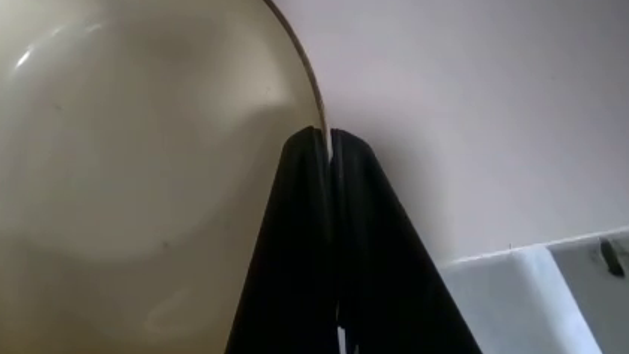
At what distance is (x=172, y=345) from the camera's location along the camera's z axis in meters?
0.166

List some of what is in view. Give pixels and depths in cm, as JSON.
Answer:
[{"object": "plate", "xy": [99, 160], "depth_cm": 17.0}]

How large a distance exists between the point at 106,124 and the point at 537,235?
0.482ft

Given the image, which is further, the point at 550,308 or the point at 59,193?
the point at 550,308

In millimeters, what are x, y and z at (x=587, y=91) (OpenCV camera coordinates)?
(86, -27, 158)

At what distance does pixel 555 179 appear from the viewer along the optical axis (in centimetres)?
15.7

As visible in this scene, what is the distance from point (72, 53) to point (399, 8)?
0.379 feet

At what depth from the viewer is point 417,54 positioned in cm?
16.8

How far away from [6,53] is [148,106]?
54 mm

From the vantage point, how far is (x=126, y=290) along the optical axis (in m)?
0.171

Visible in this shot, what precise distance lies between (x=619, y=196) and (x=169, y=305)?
0.487 ft

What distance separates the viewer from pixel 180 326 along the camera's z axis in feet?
0.548

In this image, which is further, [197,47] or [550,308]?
[550,308]

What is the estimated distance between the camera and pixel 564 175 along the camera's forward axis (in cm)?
15.6

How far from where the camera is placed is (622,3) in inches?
6.28

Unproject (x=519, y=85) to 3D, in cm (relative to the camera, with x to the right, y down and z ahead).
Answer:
(6.6, -3.0, 16.2)

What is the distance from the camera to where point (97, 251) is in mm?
172
